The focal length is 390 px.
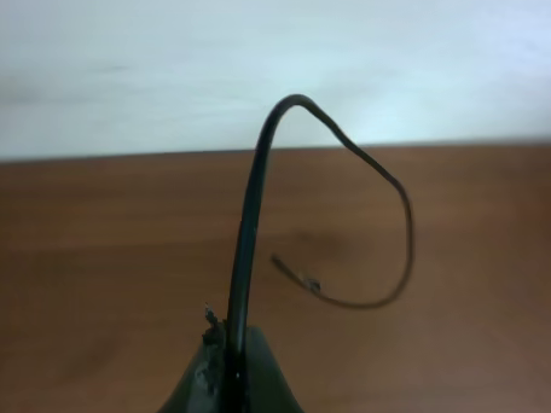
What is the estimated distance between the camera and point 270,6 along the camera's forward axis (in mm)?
432

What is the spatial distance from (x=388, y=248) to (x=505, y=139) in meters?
0.34

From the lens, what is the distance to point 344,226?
60.5 cm

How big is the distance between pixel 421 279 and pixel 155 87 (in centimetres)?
45.2

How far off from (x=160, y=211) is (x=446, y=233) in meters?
0.44

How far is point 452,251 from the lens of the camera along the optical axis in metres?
0.61

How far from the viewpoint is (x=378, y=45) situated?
0.52 m

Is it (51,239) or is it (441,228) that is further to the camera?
(441,228)

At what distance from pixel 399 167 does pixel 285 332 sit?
34.3cm

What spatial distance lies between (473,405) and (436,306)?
4.91 inches

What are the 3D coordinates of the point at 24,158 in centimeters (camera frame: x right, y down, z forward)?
(-36.9, -7.0, 54.5)

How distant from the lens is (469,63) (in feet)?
1.92

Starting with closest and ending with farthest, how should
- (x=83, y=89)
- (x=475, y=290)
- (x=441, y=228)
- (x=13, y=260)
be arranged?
1. (x=83, y=89)
2. (x=13, y=260)
3. (x=475, y=290)
4. (x=441, y=228)

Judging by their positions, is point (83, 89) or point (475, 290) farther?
point (475, 290)

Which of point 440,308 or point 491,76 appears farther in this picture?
point 491,76

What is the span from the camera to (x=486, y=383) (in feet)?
1.70

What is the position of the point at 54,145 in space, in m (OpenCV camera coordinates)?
(-0.317, -0.088, 0.537)

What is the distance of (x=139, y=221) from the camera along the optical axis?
0.56 m

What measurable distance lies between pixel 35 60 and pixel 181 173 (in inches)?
9.97

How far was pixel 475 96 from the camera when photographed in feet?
2.14

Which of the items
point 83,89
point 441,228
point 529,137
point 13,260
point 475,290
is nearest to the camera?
point 83,89

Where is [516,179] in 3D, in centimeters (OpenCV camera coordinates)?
(40.9, -4.6, 70.1)

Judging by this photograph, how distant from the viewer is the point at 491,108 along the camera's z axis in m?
0.69
